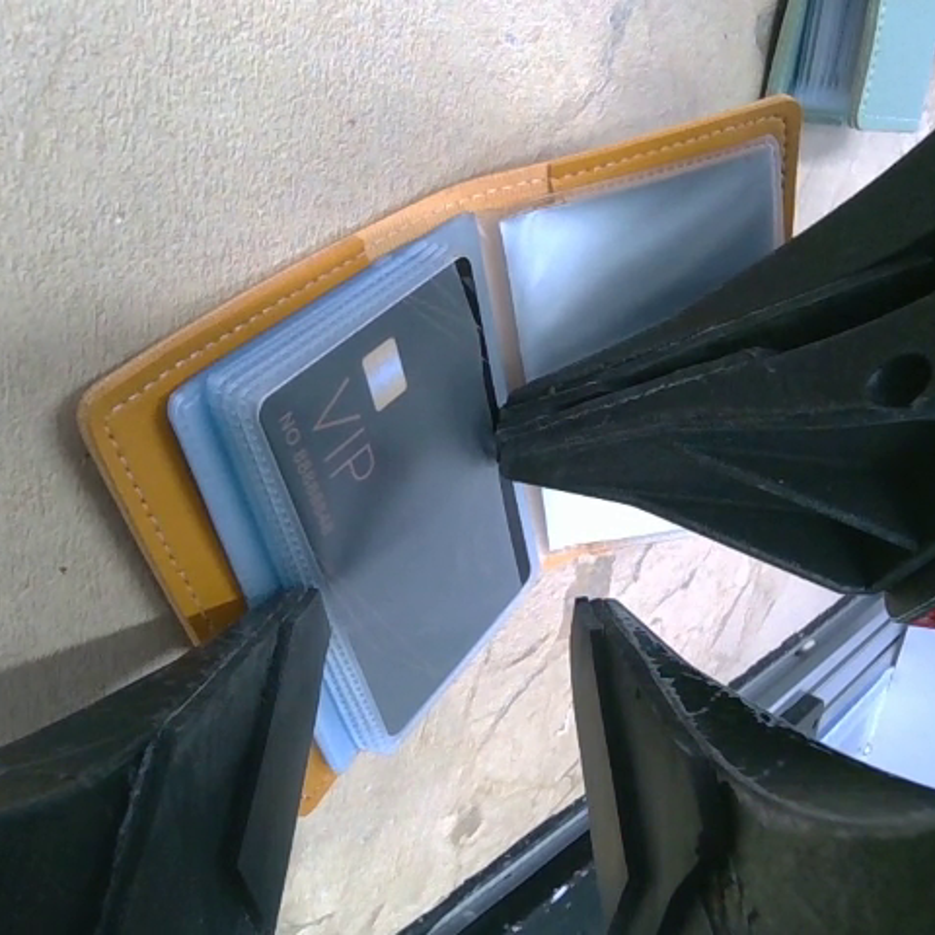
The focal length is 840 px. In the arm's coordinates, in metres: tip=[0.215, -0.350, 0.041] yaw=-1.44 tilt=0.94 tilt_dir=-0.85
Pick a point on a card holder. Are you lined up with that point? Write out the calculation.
Card holder: at (129, 437)
Going straight down, the gripper lands at: (378, 576)
Offset right in the picture ≈ -0.041 m
Offset up in the picture ≈ 0.038 m
Picture right, in the arm's axes = (cos(yaw), sin(yaw)) = (cos(-1.44), sin(-1.44)) = (0.130, -0.991)
Picture up, in the arm's axes = (-sin(yaw), cos(yaw)) = (0.991, 0.130)
Move = offset right × picture right + offset up × picture up = -0.041 × (0.130, -0.991) + 0.038 × (0.991, 0.130) = (0.032, 0.046) m
New position = tip + move = (0.215, -0.350) + (0.032, 0.046) = (0.247, -0.304) m
Distance to move = √(0.032² + 0.046²) = 0.056 m
Lined up (within 0.02 m)? 0.056 ≥ 0.02, so no
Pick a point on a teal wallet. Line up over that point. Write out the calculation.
Teal wallet: at (852, 59)
Going straight down, the gripper lands at: (378, 576)
Offset right in the picture ≈ 0.164 m
Offset up in the picture ≈ 0.099 m
Picture right, in the arm's axes = (cos(yaw), sin(yaw)) = (cos(-1.44), sin(-1.44)) = (0.130, -0.991)
Picture up, in the arm's axes = (-sin(yaw), cos(yaw)) = (0.991, 0.130)
Move = offset right × picture right + offset up × picture up = 0.164 × (0.130, -0.991) + 0.099 × (0.991, 0.130) = (0.119, -0.150) m
New position = tip + move = (0.215, -0.350) + (0.119, -0.150) = (0.334, -0.500) m
Distance to move = √(0.119² + (-0.150)²) = 0.191 m
Already lined up (within 0.02 m)? 0.191 ≥ 0.02, so no
